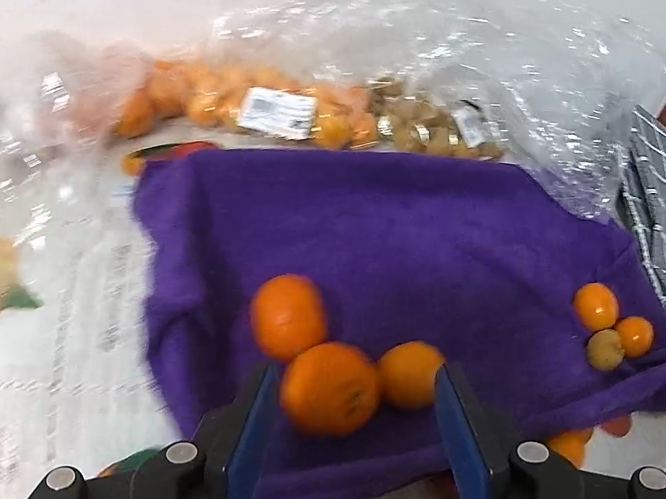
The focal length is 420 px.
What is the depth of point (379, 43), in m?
0.349
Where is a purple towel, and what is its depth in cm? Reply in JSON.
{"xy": [464, 258], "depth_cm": 29.0}
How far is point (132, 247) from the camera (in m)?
0.237
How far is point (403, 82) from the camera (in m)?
0.359
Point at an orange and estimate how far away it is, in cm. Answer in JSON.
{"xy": [285, 311], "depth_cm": 18.8}
